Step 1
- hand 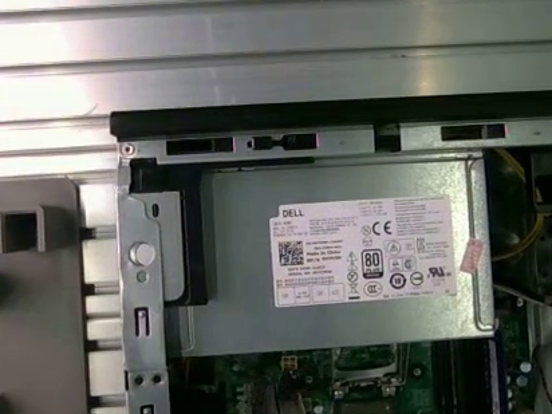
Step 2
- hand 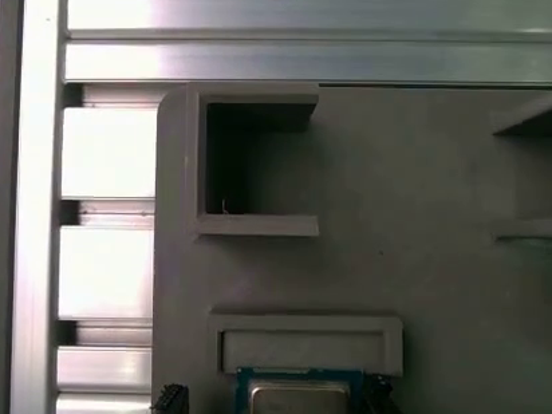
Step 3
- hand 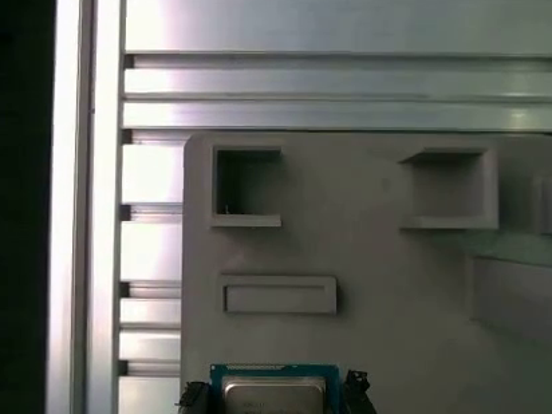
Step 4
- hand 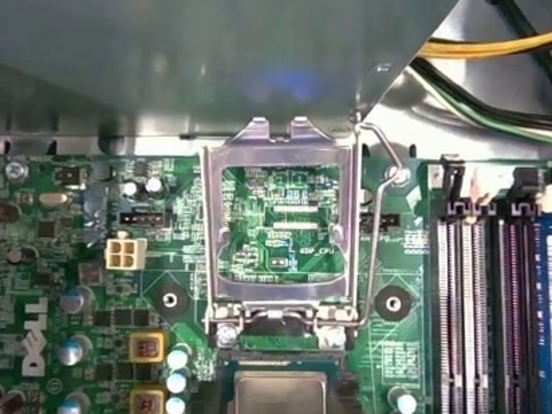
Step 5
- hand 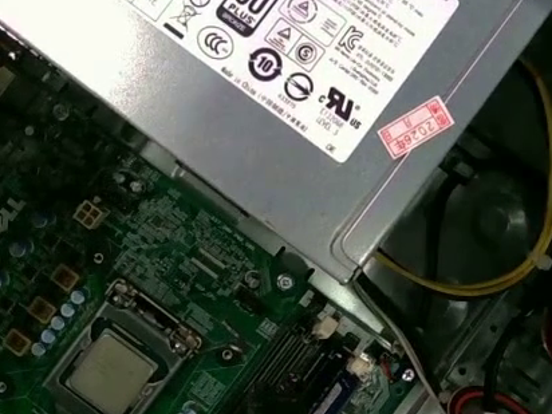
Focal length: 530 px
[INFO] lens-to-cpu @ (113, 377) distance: 24 centimetres.
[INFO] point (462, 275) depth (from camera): 27 centimetres.
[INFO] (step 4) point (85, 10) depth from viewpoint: 9 centimetres.
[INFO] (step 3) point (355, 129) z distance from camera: 28 centimetres.
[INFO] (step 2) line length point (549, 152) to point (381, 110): 6 centimetres.
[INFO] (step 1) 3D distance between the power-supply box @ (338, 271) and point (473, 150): 8 centimetres.
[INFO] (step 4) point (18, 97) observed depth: 14 centimetres.
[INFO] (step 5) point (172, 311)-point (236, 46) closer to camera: Point (236, 46).
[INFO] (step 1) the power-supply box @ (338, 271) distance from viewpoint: 23 centimetres.
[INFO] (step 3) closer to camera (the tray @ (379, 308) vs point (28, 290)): The tray @ (379, 308).
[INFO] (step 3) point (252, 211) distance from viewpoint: 27 centimetres.
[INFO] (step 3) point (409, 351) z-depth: 27 centimetres.
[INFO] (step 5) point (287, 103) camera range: 11 centimetres.
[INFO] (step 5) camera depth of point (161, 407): 24 centimetres.
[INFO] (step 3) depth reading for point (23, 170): 112 centimetres.
